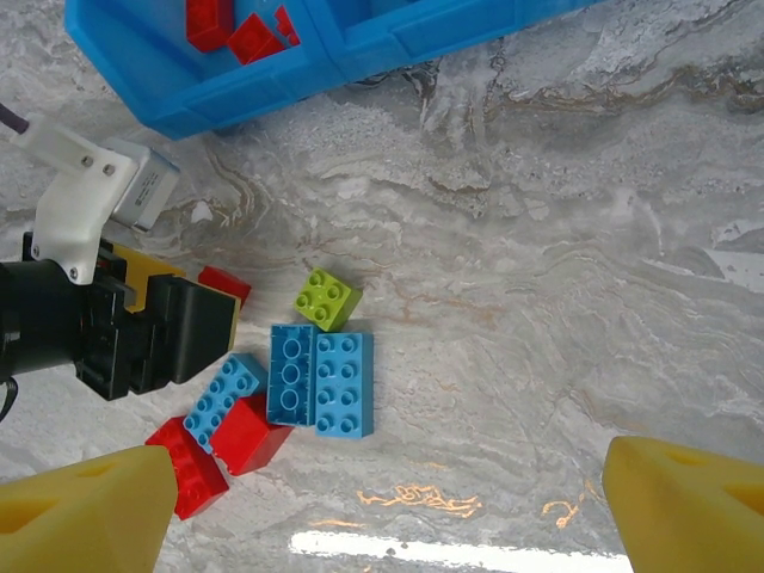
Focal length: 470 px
To push the light blue brick located at (240, 379) away from the gripper, which side of it should your hand go on, left or right, as seen from the camera?
[A] right [B] left
[A] right

With pixel columns counted from the left edge, is the centre column minus the blue bin located at (184, 92)'s column negative or positive?
[A] negative [B] positive
[B] positive

If someone slid the light blue brick located at (240, 379) farther out on the gripper's same side, would it move right or left as seen by the camera?
[A] left [B] right
[A] left

